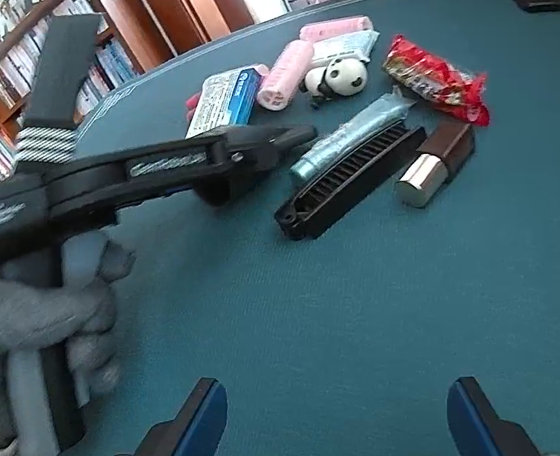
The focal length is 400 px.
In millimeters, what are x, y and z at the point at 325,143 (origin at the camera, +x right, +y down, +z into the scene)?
(28, -54, 252)

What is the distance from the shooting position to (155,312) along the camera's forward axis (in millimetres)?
239

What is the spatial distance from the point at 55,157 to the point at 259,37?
0.422 meters

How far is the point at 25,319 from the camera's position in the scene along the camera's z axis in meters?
0.151

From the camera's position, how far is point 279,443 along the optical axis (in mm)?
149

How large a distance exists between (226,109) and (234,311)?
0.179 meters

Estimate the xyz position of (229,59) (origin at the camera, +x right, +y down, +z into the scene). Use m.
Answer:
(-0.071, -0.222, 0.493)

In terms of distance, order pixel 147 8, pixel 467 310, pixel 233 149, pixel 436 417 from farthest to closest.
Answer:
pixel 147 8 > pixel 233 149 > pixel 467 310 > pixel 436 417

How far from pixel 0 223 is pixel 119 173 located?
5.5 cm

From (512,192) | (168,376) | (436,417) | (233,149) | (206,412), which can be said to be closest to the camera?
(206,412)

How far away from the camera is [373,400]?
145 millimetres

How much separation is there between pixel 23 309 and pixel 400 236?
0.604 ft

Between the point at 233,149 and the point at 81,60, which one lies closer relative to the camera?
the point at 81,60

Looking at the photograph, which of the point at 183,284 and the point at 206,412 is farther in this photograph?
the point at 183,284

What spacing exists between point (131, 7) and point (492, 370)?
5.092 feet

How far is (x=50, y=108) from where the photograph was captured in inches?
6.03

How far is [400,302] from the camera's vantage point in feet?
0.556

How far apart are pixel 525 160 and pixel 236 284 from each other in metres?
0.176

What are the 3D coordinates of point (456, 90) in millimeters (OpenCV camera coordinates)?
(109, -92, 229)

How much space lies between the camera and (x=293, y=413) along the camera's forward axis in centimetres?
15.6

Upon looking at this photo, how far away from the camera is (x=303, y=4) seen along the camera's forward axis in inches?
113.93

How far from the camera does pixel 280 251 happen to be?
225mm

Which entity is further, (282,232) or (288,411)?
(282,232)
